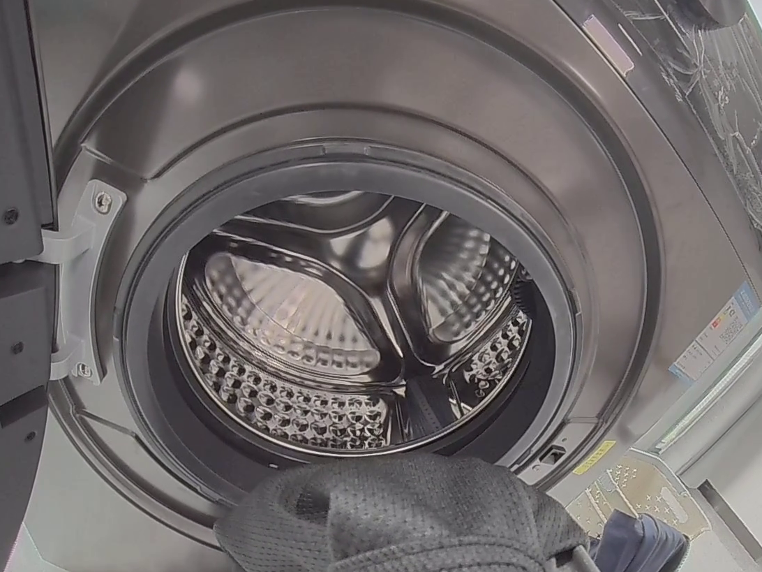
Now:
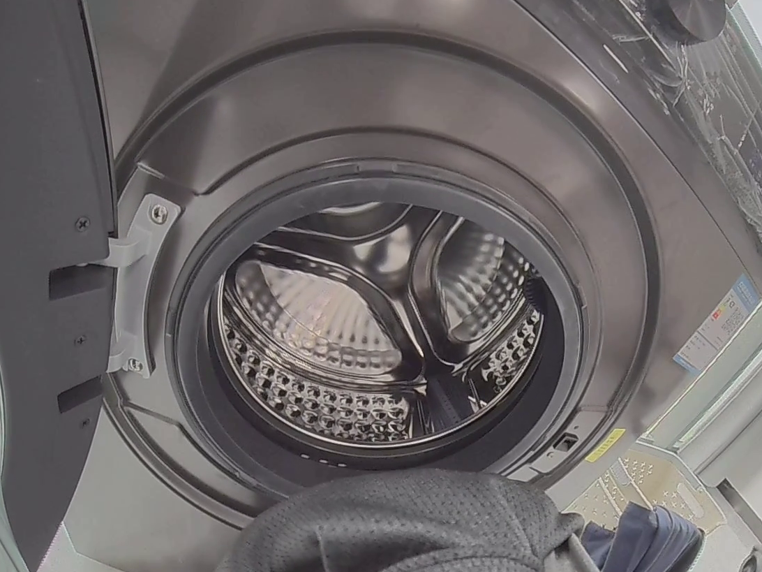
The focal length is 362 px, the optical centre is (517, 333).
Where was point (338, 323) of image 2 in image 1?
[313, 320]
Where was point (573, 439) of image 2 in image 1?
[561, 452]
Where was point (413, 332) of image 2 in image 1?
[392, 331]
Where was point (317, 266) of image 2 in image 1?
[292, 260]
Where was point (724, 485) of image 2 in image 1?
[705, 486]
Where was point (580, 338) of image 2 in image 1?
[572, 346]
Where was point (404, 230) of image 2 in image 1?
[384, 223]
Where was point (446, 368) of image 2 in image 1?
[427, 369]
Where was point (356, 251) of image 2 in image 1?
[333, 244]
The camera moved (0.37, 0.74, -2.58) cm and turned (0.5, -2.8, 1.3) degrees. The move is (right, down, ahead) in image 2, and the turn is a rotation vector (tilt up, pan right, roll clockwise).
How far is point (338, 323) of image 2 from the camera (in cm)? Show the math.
Match in image 1: (313, 320)
Lens distortion: too large to triangulate
Estimated depth ≈ 51.9 cm
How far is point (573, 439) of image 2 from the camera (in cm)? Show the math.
Match in image 1: (561, 452)
Lens distortion: small
Corrected for the turn = (561, 452) rotated by (-0.5, 2.8, -1.3) degrees = (582, 455)
Disparity in y = 455 - 439 = 16 px
Pixels from centre = 455 - 333 = 122 px
Depth = (focal length · move down - pixels from centre · move ahead) / disparity = (362 · 0.74 - 122 · (-2.58)) / 16 = (267.88 - (-314.76)) / 16 = 582.64 / 16 = 36.4 cm
